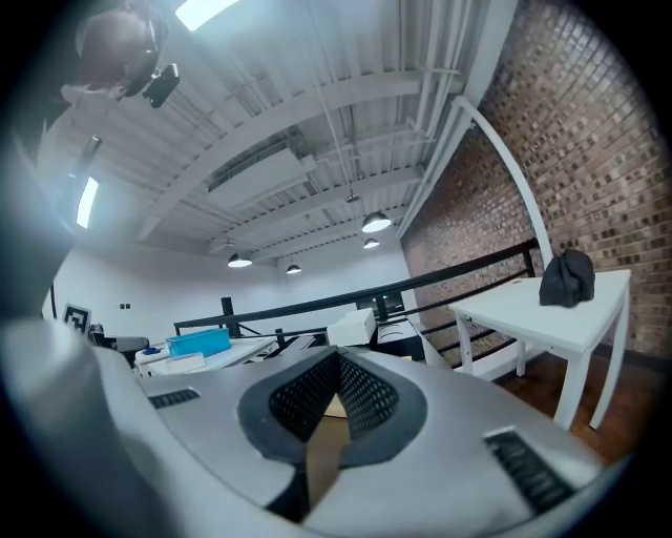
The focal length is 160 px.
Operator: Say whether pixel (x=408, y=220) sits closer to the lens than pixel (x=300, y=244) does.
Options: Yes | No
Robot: Yes
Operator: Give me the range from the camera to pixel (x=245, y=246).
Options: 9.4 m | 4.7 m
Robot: 4.7 m
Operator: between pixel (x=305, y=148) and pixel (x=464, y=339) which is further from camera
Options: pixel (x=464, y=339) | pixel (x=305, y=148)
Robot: pixel (x=305, y=148)
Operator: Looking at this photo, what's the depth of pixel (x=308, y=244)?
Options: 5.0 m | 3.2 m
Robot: 5.0 m
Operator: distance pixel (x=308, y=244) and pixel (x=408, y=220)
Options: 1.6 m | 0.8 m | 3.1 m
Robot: 3.1 m
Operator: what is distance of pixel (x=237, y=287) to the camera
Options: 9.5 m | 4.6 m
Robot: 4.6 m
